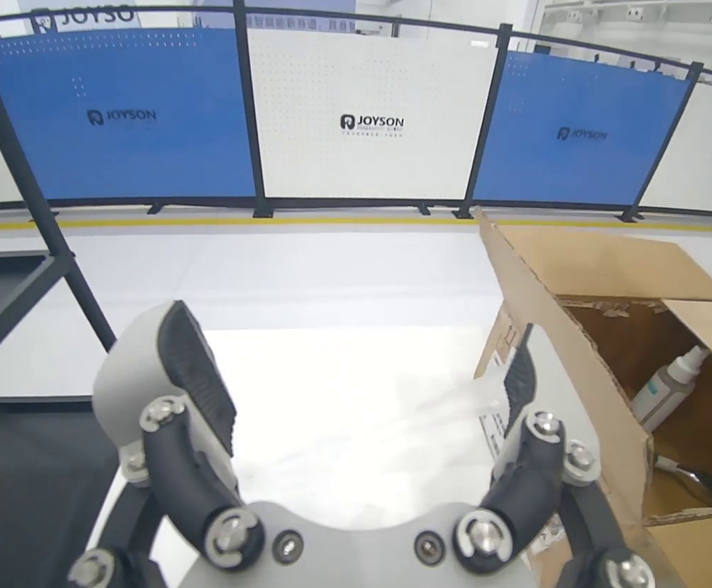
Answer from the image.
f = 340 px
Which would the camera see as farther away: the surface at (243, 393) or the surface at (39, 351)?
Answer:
the surface at (39, 351)
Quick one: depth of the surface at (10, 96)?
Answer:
approximately 1.80 m
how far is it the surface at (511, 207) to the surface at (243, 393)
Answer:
approximately 2.73 m
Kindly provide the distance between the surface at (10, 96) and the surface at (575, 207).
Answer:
approximately 3.87 m
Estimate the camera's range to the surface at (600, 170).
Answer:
approximately 2.49 m
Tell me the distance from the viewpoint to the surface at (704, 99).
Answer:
approximately 2.19 m
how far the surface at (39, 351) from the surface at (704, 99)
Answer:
approximately 4.21 m
